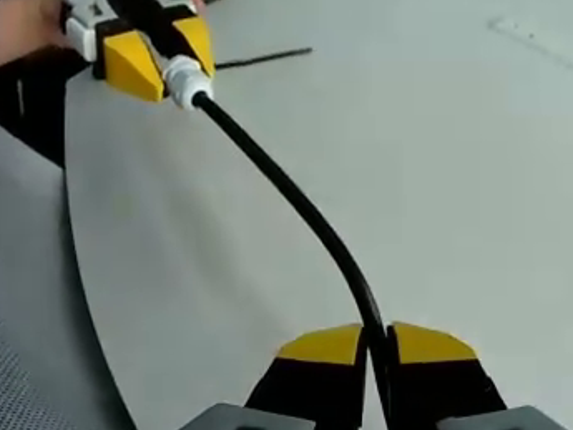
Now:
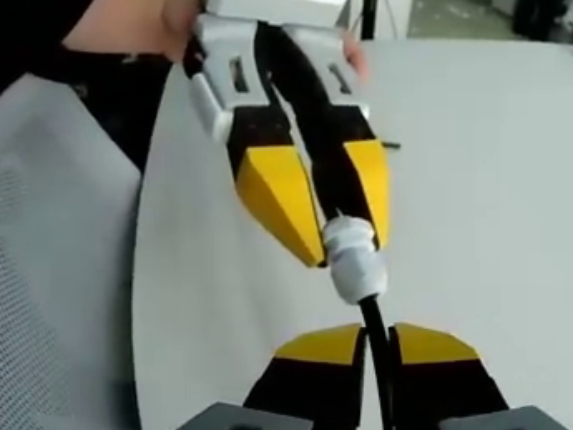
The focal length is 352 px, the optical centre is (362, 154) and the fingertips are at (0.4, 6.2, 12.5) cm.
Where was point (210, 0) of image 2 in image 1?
out of view
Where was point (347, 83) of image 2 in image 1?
out of view
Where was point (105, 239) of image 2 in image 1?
[45, 231]
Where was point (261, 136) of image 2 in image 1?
[114, 33]
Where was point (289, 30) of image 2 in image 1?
out of view
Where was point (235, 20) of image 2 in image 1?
out of view
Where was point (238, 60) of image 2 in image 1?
[95, 4]
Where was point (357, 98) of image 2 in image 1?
[184, 1]
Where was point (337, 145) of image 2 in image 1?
[168, 24]
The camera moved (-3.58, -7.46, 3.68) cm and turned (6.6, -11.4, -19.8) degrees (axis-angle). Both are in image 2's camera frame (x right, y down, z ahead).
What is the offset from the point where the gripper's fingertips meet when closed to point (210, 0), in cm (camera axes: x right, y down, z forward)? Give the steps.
Match in image 1: out of view, so can't triangulate
Depth ~ 17.0 cm
Right of the camera ~ -8.5 cm
Down from the camera ~ -8.6 cm
From the fingertips = (right, down, depth) - fingertips = (-8.5, -8.6, 17.0) - (0.4, 6.2, 12.5) = (-8.9, -14.8, 4.5) cm
Between the fingers? no
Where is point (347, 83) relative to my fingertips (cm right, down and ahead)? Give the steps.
Match in image 1: out of view, so can't triangulate
Depth ~ 18.7 cm
Right of the camera = (x - centre x) * depth / focal length = (347 - 362) * 18.7 / 352 = -0.8 cm
Down from the camera = (y - centre y) * depth / focal length = (83 - 154) * 18.7 / 352 = -3.8 cm
From the fingertips = (right, down, depth) - fingertips = (-0.8, -3.8, 18.7) - (0.4, 6.2, 12.5) = (-1.2, -10.0, 6.2) cm
Between the fingers? no
